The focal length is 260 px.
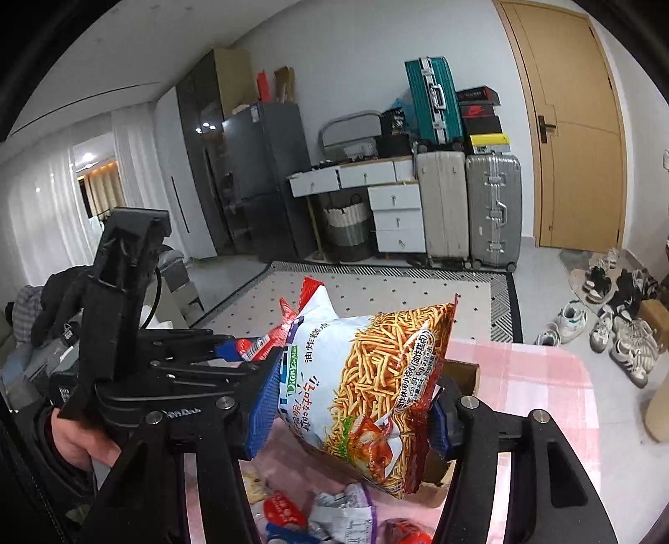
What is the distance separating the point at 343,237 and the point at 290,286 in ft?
2.216

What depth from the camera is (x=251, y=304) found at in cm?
213.3

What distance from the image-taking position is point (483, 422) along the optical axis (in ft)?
0.212

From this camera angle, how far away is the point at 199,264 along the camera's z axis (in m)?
3.400

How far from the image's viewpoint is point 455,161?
5.388 feet

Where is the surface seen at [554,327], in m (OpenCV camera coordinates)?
(1.150, 0.214, 1.056)

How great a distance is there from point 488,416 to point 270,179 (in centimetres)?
259.0

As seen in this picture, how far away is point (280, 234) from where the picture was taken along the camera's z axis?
2.597 meters

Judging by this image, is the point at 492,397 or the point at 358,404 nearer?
the point at 358,404

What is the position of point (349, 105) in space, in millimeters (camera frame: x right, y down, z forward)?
(38, -1803, 2076)

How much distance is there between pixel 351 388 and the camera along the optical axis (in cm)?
8.9

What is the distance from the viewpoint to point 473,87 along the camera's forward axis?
1.403 metres

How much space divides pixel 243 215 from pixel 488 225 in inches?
98.52

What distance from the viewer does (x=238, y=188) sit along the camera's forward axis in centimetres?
250.2

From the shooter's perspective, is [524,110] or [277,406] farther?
[524,110]

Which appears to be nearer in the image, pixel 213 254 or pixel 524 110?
pixel 524 110

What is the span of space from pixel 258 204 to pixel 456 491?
2789mm
